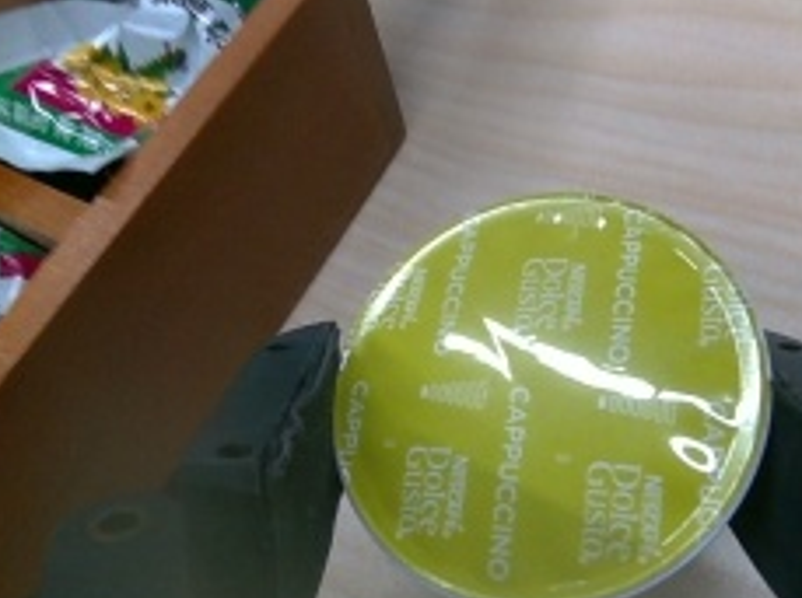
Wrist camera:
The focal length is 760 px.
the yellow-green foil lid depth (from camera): 8.3 cm
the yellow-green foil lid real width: 4.8 cm
